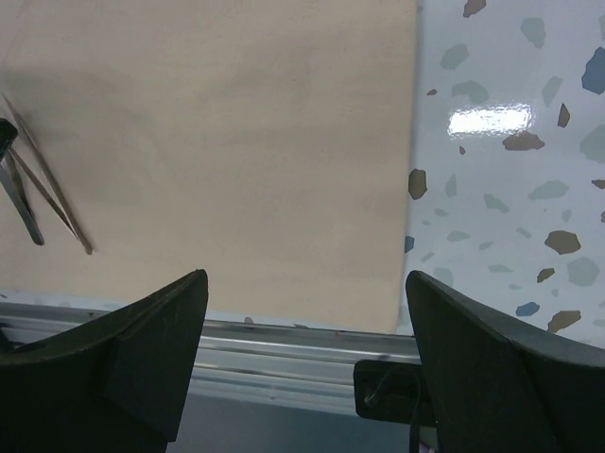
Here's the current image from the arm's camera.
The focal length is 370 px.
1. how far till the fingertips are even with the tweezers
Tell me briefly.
About 0.139 meters along the axis.
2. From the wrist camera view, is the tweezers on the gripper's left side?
Yes
